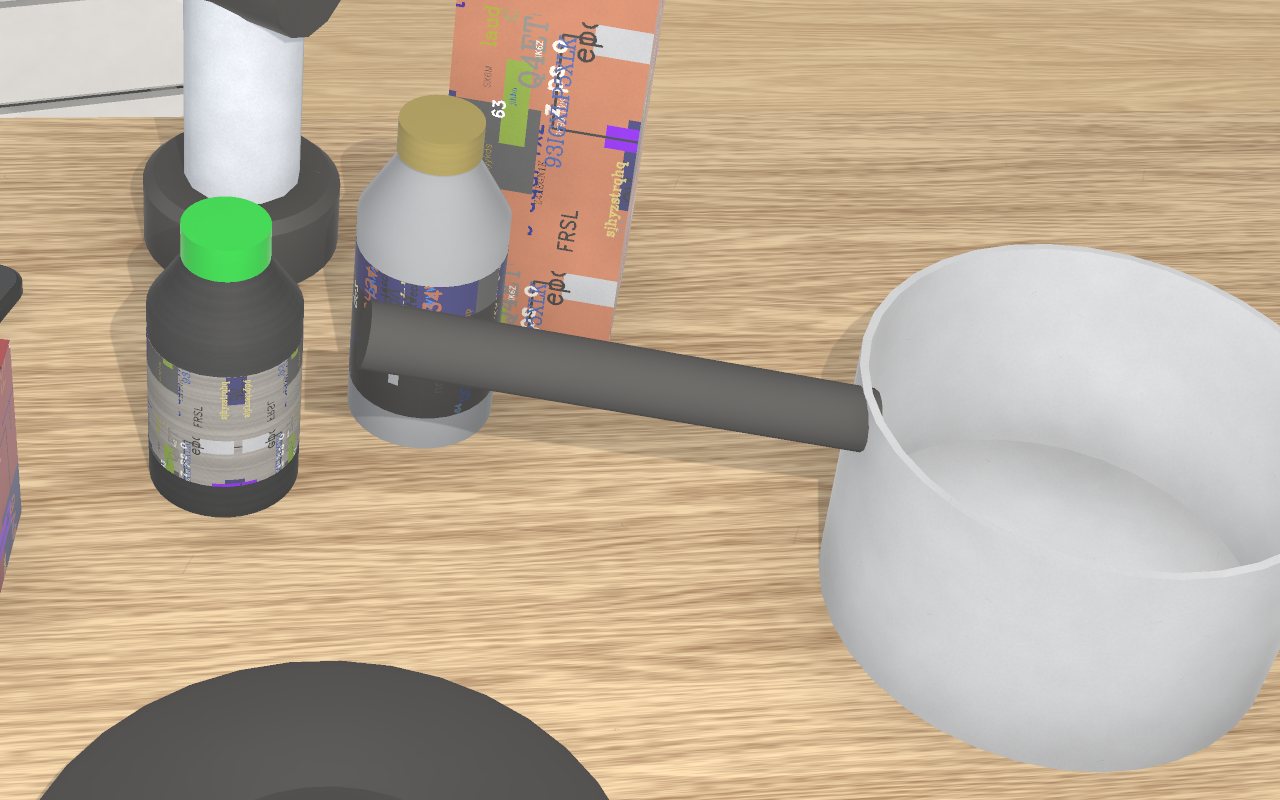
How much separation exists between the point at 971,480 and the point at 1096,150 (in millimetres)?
254

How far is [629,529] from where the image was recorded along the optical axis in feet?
2.77

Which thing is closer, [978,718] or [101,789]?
[101,789]

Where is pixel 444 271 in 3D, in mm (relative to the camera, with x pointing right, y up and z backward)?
(-68, 45, -809)

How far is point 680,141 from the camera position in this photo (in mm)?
1034

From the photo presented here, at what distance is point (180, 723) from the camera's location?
730 millimetres

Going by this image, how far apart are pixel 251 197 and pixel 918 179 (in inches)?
12.03

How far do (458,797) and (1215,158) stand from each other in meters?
0.53

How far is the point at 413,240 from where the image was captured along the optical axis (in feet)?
2.63

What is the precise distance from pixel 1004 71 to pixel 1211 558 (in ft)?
5.37

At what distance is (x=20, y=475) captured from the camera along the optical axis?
0.83m

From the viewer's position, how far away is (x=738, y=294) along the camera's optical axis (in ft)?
3.14

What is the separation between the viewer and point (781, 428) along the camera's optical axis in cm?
76.0

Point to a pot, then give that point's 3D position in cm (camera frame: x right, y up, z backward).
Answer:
(1028, 438), at (15.0, -1.5, -90.1)

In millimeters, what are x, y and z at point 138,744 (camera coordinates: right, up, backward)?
(-155, -107, -721)

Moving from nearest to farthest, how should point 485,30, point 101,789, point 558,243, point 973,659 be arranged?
point 101,789
point 973,659
point 485,30
point 558,243

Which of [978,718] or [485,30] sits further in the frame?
[485,30]

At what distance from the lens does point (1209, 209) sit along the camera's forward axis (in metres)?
1.04
